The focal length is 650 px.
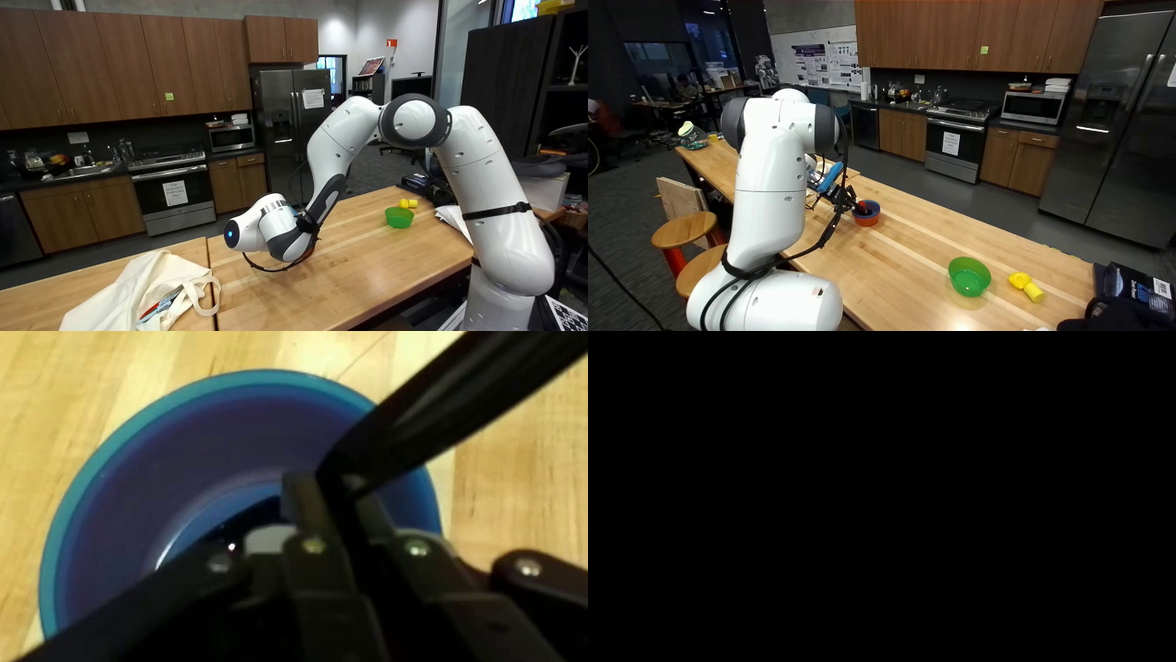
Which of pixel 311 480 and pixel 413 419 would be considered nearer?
pixel 413 419

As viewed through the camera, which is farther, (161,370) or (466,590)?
(161,370)

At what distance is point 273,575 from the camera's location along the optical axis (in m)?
0.127

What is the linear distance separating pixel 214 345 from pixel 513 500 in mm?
155

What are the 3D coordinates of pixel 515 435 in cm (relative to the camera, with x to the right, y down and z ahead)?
(8.1, -2.3, 25.2)

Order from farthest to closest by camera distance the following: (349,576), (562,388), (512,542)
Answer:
(562,388) > (512,542) > (349,576)

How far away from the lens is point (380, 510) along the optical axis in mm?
149

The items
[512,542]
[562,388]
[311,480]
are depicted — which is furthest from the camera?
[562,388]

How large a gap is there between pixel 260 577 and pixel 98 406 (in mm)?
217

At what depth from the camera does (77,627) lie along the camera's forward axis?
0.099 m

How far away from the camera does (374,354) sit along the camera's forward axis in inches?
11.29

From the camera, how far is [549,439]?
0.248 m

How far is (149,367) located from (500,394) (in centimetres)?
23.9

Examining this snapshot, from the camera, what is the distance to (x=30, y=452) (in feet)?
1.020

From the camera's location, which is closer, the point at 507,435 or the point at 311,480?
the point at 311,480

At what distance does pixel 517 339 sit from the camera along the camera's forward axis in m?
0.102

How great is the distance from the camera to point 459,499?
245mm

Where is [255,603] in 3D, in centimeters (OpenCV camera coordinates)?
(-0.7, 1.9, 12.1)

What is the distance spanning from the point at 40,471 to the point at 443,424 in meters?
0.237

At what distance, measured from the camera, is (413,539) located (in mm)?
134

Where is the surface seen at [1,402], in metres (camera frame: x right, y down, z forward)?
(-0.157, -0.051, 0.334)

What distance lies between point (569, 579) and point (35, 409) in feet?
0.912

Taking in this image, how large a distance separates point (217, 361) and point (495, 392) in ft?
0.711
